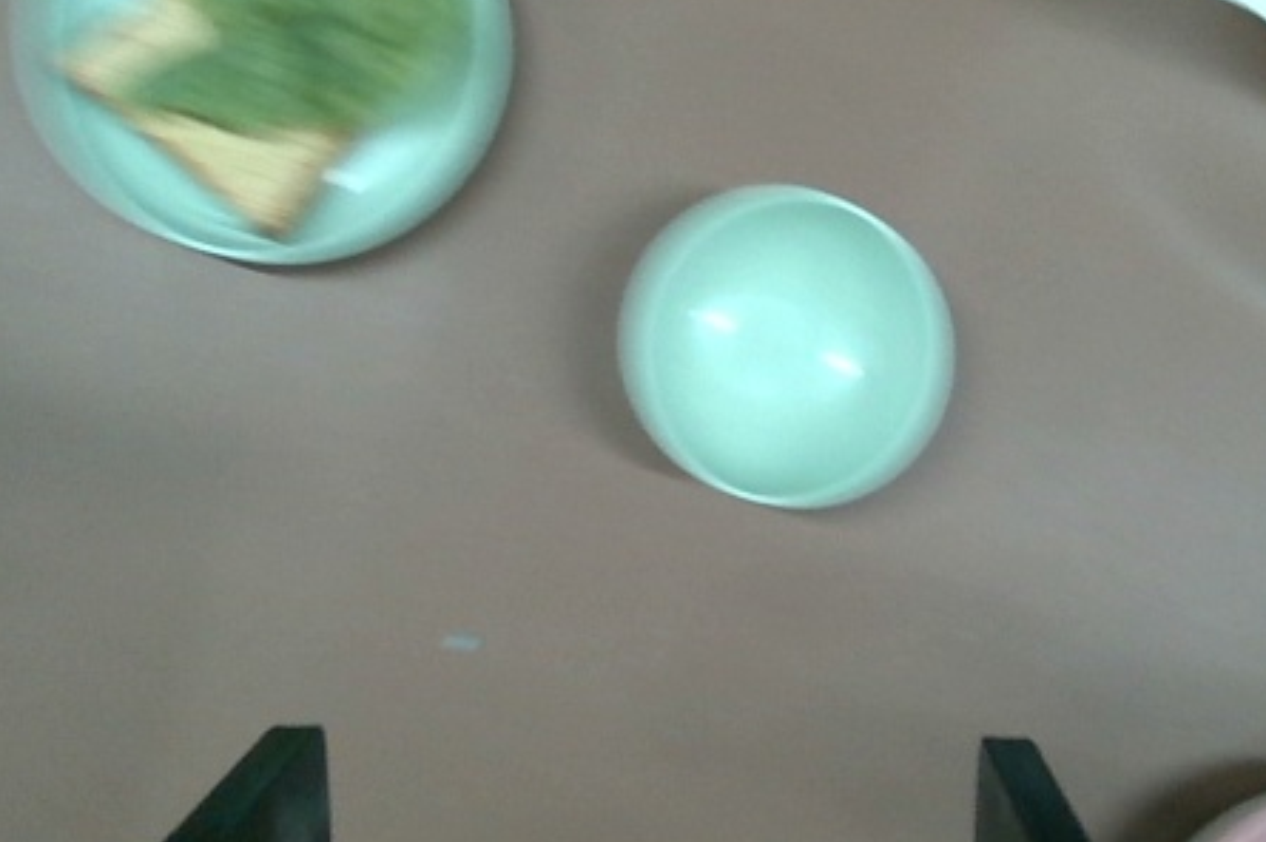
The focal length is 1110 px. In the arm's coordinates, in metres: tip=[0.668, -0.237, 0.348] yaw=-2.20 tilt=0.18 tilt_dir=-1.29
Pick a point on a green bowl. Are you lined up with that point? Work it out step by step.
Green bowl: pixel (786, 331)
Where the gripper would land: (618, 558)
Gap right in the picture ≈ 0.078 m
Gap up in the picture ≈ 0.103 m
Picture right, in the arm's axes = (cos(yaw), sin(yaw)) = (cos(-2.20), sin(-2.20)) = (-0.589, -0.808)
Picture up, in the arm's axes = (-sin(yaw), cos(yaw)) = (0.808, -0.589)
Move = gap right × picture right + gap up × picture up = 0.078 × (-0.589, -0.808) + 0.103 × (0.808, -0.589) = (0.037, -0.124) m
New position = tip + move = (0.668, -0.237) + (0.037, -0.124) = (0.705, -0.361) m
Distance to move = √(0.037² + (-0.124)²) = 0.129 m
Lined up (within 0.02 m)? 0.129 ≥ 0.02, so no
